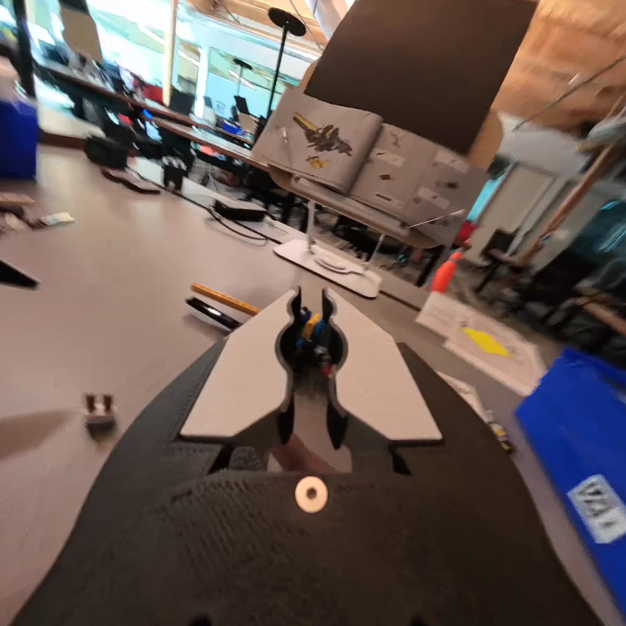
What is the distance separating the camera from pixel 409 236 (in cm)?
42.6

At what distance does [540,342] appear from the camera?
10.425 ft

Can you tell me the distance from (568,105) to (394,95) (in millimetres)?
7132

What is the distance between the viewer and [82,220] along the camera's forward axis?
0.36 meters

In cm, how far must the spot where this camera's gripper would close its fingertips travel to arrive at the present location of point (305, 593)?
12.7

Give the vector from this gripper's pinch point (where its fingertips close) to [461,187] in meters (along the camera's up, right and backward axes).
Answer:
(0.178, 0.228, -0.251)

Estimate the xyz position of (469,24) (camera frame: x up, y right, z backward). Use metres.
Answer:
(0.469, 0.254, -0.427)

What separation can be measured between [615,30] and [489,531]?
621.2cm

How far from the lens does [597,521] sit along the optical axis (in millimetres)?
210

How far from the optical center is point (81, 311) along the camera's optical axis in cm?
23.0

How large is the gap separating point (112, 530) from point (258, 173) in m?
2.07

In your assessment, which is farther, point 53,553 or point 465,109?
point 465,109

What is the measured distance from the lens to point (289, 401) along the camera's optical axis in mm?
73

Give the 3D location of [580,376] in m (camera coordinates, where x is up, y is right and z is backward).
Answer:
(-0.064, 0.271, -0.266)

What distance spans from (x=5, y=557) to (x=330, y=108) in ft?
1.83

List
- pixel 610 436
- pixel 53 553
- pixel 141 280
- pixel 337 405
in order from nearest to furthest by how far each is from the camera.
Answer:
pixel 337 405 < pixel 53 553 < pixel 610 436 < pixel 141 280

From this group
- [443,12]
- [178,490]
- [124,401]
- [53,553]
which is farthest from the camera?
[443,12]

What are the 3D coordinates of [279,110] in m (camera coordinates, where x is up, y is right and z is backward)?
(0.345, -0.056, -0.447)

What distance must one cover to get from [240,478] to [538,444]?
0.37 m

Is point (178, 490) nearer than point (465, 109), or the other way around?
point (178, 490)

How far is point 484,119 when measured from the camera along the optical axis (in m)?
0.40

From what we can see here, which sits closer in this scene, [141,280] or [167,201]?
[141,280]

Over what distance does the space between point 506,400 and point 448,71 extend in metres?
0.51

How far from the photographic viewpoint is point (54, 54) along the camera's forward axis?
3271 millimetres

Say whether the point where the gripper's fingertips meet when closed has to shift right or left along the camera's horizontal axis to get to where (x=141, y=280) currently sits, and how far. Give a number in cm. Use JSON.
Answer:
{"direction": "left", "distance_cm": 19.3}

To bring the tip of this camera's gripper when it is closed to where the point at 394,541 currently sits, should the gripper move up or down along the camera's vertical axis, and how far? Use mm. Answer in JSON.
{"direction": "down", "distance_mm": 53}

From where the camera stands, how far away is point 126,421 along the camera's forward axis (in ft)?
0.55
